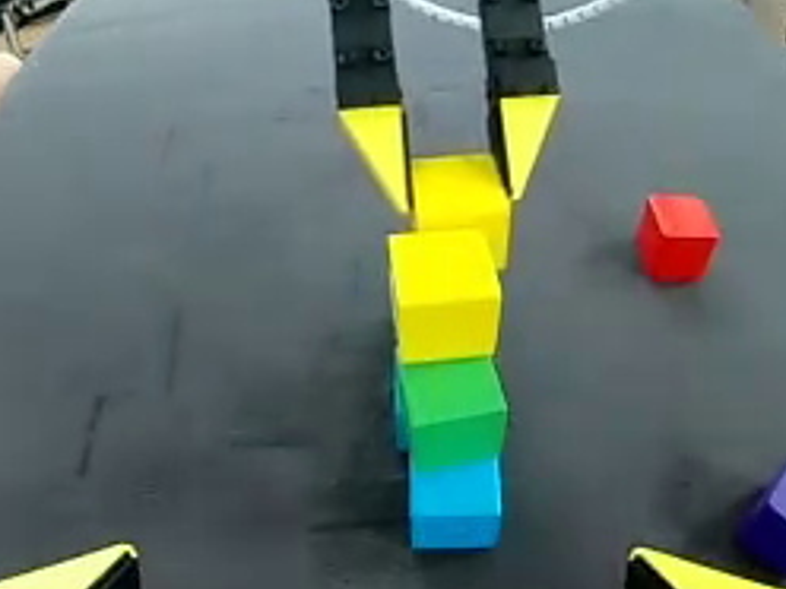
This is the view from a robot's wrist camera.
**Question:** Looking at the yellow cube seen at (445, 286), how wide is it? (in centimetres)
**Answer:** 3.1

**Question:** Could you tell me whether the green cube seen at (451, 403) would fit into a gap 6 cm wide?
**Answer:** yes

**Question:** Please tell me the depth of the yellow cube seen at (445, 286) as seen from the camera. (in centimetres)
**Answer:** 19.4

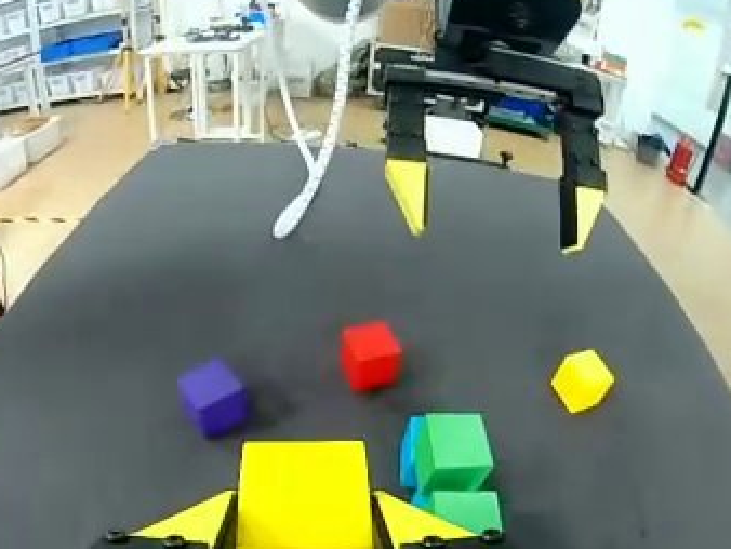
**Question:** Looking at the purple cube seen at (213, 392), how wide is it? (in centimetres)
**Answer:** 3.3

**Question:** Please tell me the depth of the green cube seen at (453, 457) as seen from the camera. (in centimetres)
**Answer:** 19.6

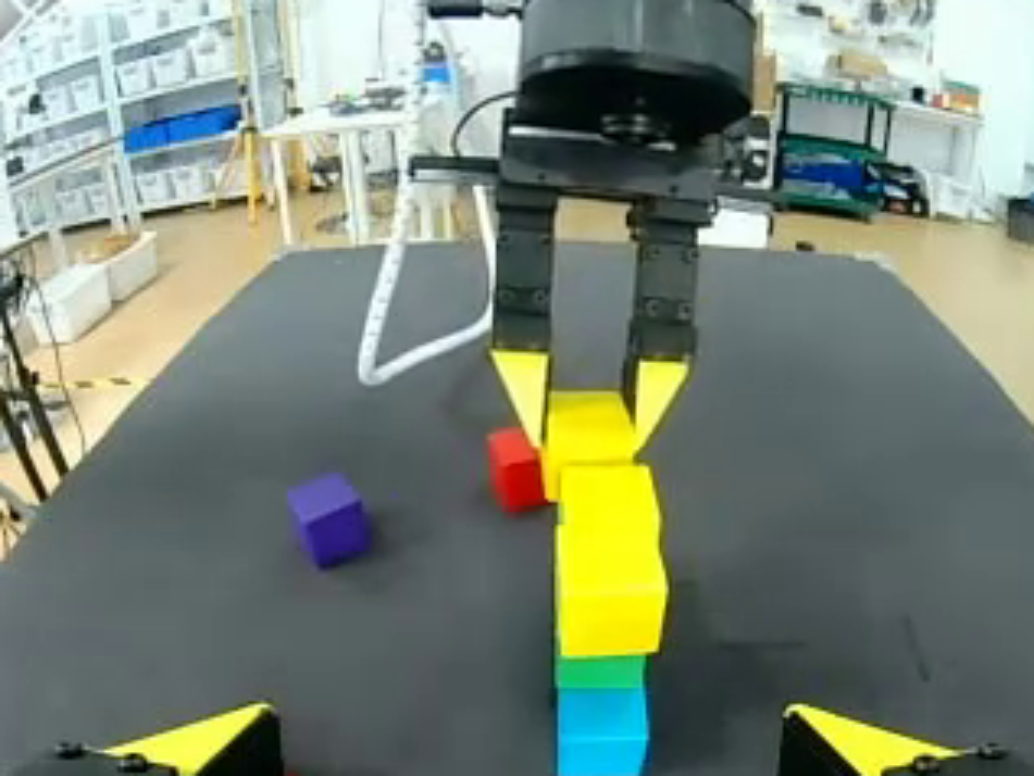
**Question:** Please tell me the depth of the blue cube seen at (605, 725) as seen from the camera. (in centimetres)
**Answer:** 22.2

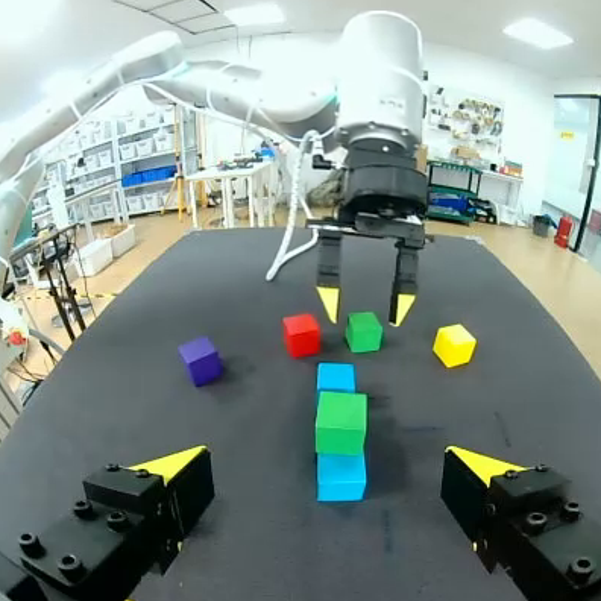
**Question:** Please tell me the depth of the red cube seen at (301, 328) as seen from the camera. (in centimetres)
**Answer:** 31.4

